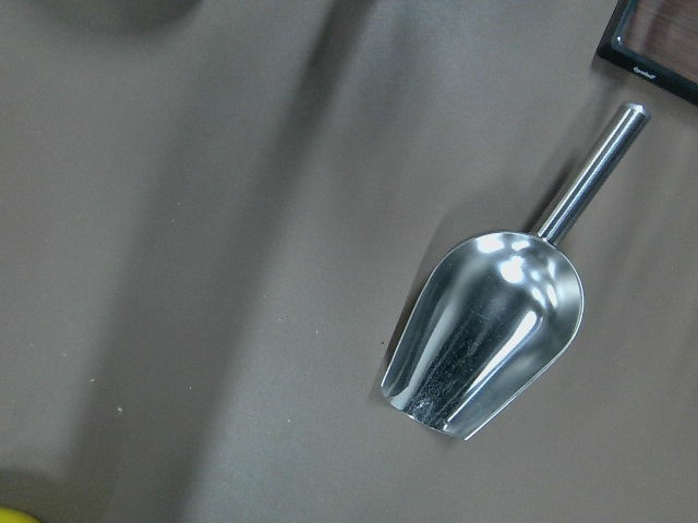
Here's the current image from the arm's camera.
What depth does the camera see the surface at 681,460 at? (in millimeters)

Somewhere near 366 mm.

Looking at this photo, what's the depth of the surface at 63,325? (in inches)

About 13.1 in.

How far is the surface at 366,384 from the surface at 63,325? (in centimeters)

Straight line: 20.6 cm.

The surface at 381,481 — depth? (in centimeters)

35.4 cm or so.

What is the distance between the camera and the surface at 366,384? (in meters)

About 0.349 m from the camera.

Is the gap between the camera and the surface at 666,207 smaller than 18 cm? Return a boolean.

false

